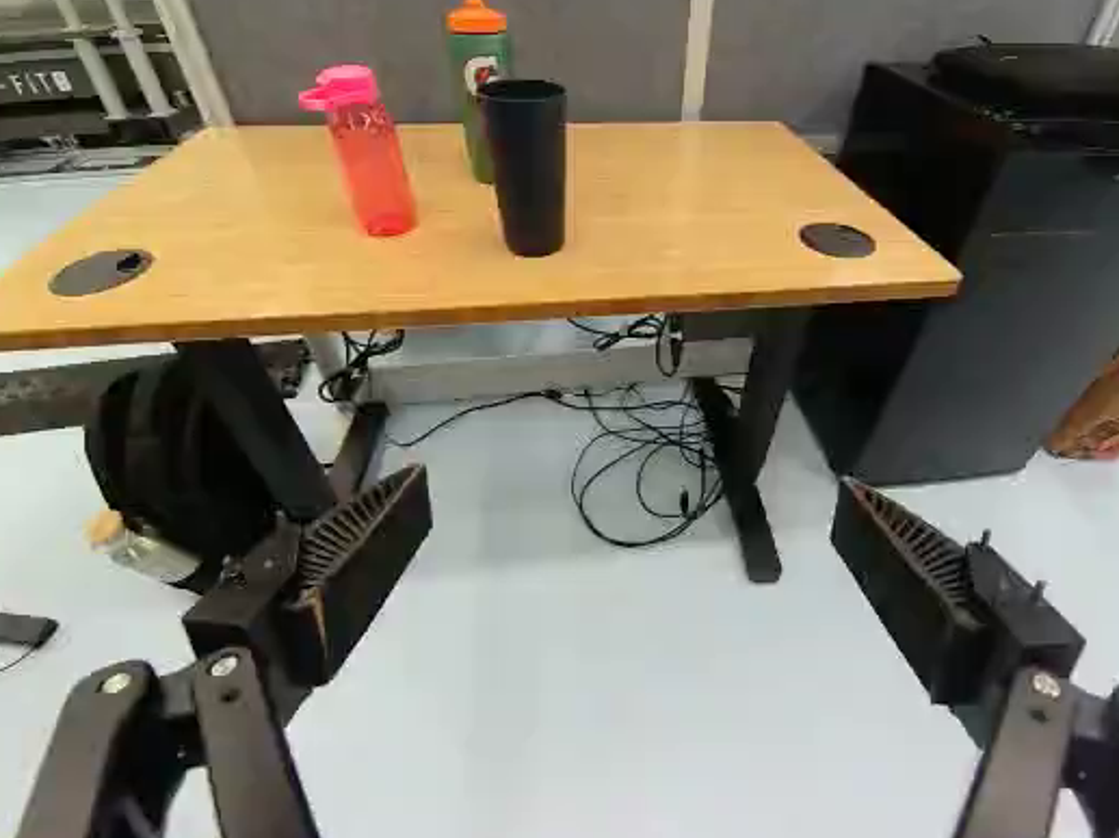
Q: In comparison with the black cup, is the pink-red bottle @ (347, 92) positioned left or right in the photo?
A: left
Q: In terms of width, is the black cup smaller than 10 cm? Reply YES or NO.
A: YES
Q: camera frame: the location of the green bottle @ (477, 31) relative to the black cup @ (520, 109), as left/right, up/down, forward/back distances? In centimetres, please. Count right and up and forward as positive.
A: [-8.3, 17.0, 14.3]
